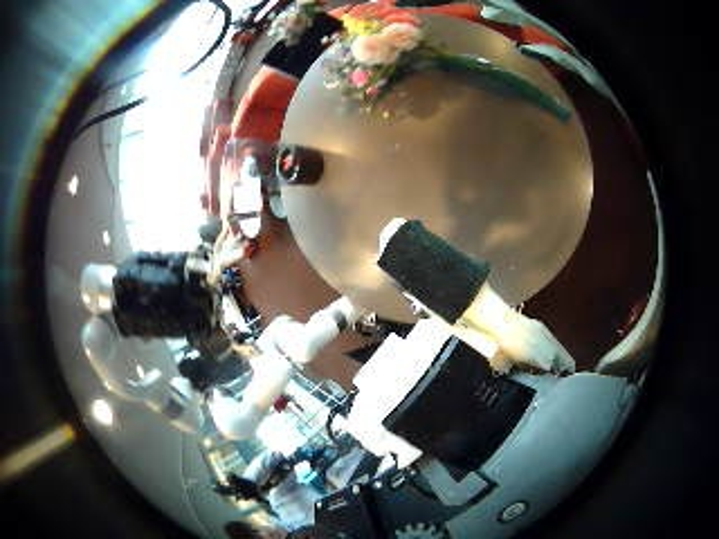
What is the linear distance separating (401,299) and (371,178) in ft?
1.02

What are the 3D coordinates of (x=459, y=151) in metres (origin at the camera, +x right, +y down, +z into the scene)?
(0.196, -0.212, 0.245)

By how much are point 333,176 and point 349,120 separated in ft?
0.52

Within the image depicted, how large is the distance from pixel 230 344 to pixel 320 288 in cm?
193.1

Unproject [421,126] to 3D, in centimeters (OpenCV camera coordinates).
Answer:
(13.6, -28.1, 26.8)

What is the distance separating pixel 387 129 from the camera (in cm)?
30.9

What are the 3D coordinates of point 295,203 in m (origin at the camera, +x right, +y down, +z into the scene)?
(-0.213, -0.227, 0.578)

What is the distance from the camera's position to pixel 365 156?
0.37m

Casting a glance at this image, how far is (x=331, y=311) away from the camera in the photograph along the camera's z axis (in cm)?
52.8

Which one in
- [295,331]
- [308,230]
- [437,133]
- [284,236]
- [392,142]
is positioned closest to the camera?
[437,133]

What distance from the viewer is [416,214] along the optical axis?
1.116ft

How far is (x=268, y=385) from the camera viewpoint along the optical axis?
364mm

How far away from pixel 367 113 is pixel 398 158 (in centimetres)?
14.9

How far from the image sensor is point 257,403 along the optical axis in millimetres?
314

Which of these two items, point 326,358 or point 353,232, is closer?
point 353,232

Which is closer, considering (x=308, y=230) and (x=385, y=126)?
(x=385, y=126)

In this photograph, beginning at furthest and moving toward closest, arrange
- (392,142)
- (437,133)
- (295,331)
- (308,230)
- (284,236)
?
(284,236), (308,230), (295,331), (392,142), (437,133)

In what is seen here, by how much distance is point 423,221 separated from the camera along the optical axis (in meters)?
0.34

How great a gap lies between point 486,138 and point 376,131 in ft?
0.78

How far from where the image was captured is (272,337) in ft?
1.47

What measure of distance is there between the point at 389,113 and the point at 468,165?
207mm

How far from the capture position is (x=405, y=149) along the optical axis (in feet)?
1.00

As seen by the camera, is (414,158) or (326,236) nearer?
(414,158)
